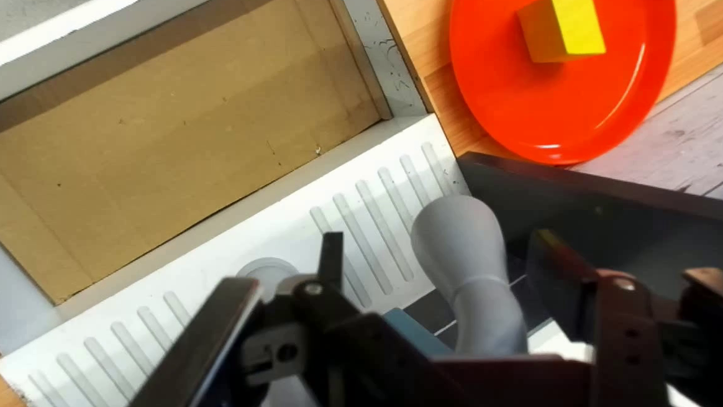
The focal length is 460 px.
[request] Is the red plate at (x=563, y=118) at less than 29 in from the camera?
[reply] yes
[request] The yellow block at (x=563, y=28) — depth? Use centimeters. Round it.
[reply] about 27 cm
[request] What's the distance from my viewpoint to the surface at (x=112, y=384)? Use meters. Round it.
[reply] about 0.31 m
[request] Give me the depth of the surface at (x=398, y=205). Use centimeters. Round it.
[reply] about 33 cm
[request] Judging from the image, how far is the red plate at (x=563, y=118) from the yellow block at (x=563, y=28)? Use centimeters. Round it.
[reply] about 8 cm
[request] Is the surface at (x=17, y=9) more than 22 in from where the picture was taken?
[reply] no
